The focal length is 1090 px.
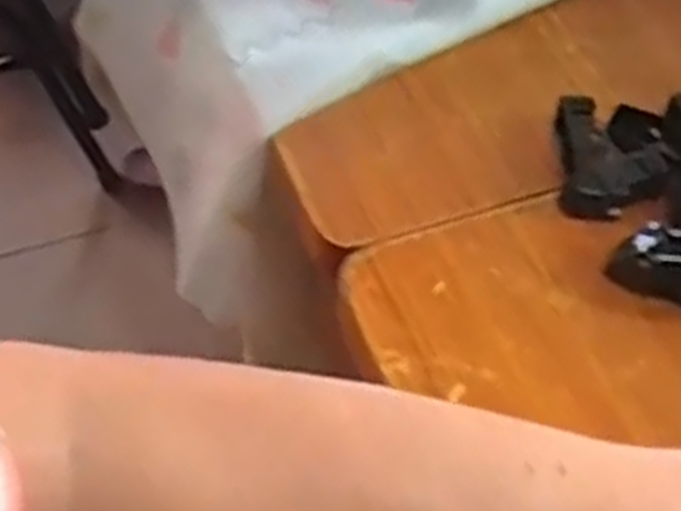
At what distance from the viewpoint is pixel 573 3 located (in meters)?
0.591

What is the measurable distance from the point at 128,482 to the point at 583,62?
0.362 m

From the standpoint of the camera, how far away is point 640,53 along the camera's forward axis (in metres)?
0.577

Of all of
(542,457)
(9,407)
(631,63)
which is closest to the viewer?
(9,407)

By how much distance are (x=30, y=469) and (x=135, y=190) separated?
0.922 m

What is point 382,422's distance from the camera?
1.129 feet

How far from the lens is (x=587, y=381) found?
1.511 ft

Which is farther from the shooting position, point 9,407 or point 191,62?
point 191,62

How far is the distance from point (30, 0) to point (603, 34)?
2.107ft

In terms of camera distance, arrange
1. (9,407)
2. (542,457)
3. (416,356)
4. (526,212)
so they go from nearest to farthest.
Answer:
1. (9,407)
2. (542,457)
3. (416,356)
4. (526,212)

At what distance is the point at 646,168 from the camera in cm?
50.0

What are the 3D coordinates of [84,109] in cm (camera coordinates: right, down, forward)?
(-26.9, -15.5, 117.8)

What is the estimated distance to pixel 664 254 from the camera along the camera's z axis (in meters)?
0.464

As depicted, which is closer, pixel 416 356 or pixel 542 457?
pixel 542 457

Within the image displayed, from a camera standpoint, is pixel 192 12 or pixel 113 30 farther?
pixel 113 30

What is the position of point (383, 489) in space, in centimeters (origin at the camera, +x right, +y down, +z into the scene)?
(1.3, 7.0, 33.0)

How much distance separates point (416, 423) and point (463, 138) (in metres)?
0.215

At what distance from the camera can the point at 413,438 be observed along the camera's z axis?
1.124 ft

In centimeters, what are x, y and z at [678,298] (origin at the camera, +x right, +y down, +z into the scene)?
(15.0, 1.9, 47.3)

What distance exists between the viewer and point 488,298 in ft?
1.573

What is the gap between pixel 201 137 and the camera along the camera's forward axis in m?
0.601

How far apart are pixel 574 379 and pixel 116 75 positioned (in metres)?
0.367

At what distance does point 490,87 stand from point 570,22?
0.229 feet
